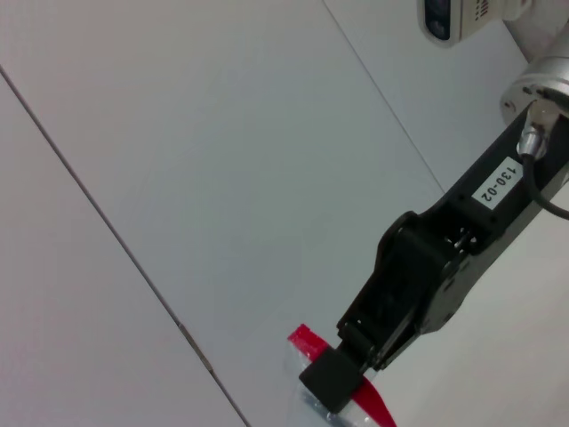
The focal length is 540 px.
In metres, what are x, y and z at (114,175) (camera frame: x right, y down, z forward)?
(-0.128, -0.031, 0.424)

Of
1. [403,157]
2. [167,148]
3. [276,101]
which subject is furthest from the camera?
[403,157]

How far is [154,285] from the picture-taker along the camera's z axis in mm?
421

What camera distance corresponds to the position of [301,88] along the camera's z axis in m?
0.578

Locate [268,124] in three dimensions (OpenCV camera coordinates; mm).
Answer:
(-10, -90, 535)

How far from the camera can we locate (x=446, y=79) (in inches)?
29.97

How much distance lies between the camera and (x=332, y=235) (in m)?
0.553

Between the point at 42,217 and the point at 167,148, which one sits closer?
the point at 42,217

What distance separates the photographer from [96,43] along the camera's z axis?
442 millimetres

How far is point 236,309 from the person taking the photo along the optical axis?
46.1 cm

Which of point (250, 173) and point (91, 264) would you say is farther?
point (250, 173)

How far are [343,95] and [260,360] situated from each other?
0.316 metres

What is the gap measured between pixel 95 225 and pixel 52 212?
0.031 metres

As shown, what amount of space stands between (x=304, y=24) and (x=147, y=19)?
7.77 inches

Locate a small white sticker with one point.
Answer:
(500, 182)

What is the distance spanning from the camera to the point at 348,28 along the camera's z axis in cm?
65.3

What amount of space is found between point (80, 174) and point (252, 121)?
0.180 metres

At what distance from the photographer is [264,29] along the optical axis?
1.851ft
